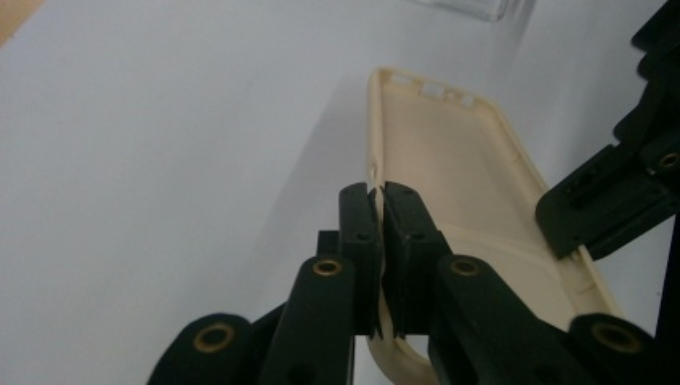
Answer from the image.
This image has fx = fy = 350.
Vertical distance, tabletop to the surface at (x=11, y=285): 0.00 m
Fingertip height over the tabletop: 0.10 m
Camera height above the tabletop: 0.21 m
